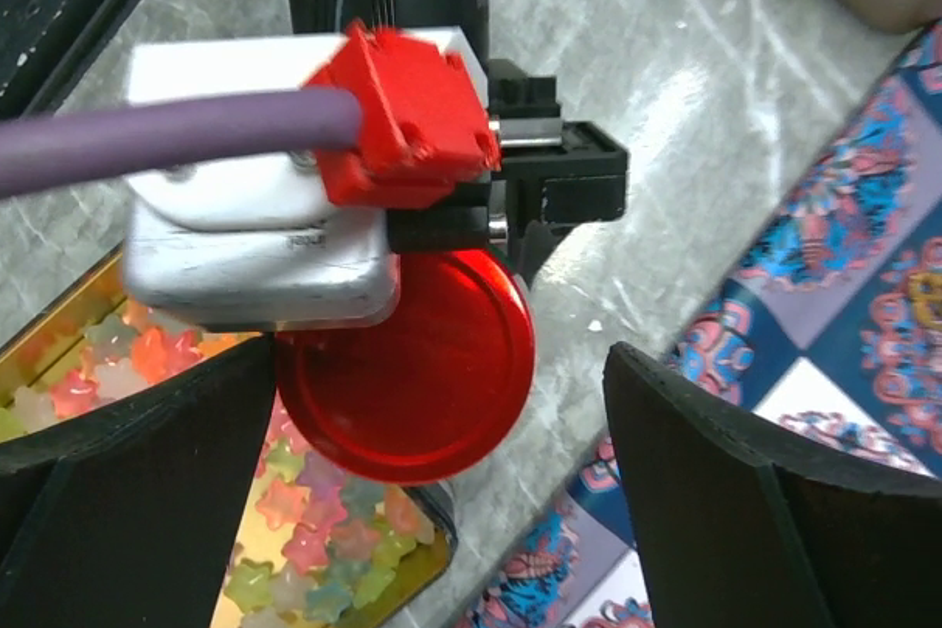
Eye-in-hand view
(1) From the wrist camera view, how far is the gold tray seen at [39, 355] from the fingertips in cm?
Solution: 20cm
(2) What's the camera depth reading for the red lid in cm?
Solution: 14cm
